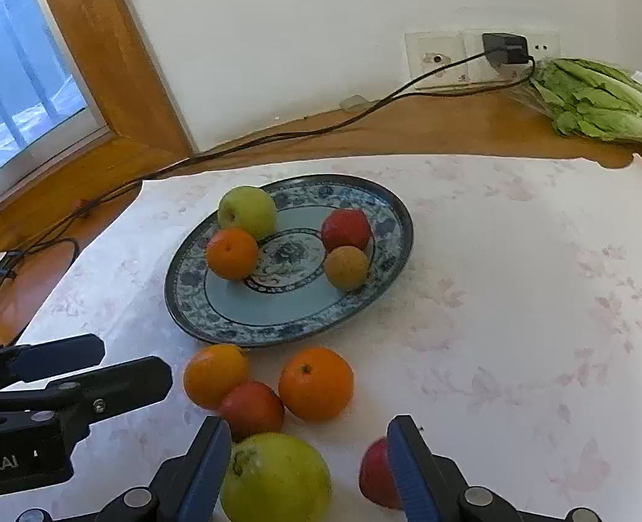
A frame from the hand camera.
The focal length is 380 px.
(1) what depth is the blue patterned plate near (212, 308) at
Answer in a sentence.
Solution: The estimated depth of the blue patterned plate near (212, 308) from the camera is 24 cm.
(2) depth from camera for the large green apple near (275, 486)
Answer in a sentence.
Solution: The camera sees the large green apple near (275, 486) at a depth of 11 cm.
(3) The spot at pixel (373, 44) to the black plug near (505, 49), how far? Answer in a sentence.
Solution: The distance separating the spot at pixel (373, 44) and the black plug near (505, 49) is roughly 18 cm.
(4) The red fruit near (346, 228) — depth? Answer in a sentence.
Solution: In this image, the depth of the red fruit near (346, 228) is roughly 24 cm.
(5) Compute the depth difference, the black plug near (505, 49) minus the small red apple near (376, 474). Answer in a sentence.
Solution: With the small red apple near (376, 474) set to zero depth, the black plug near (505, 49) sits at 27 cm.
